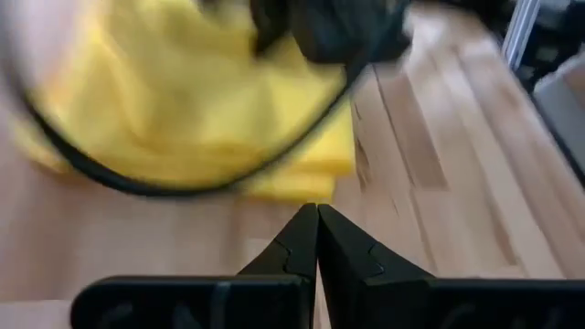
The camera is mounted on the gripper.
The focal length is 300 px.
How far is it from the spot at pixel (336, 257) over to the spot at pixel (385, 184) (cm)? Number only.
18.3
What's the depth to the yellow towel seen at (183, 110) (cm)? Number only.
18.4
From the camera, how far is the spot at pixel (497, 291) (cm)? Number only.
3.5
Q: distance between the spot at pixel (368, 58) and the yellow towel seen at (183, 110) (cm)? Number only.
11.4
Of the spot at pixel (368, 58) and the spot at pixel (345, 184), which has the smaller depth?
spot at pixel (368, 58)
How far is the spot at pixel (336, 257) from me, looking through this camera (cm)? Number only.
7.5
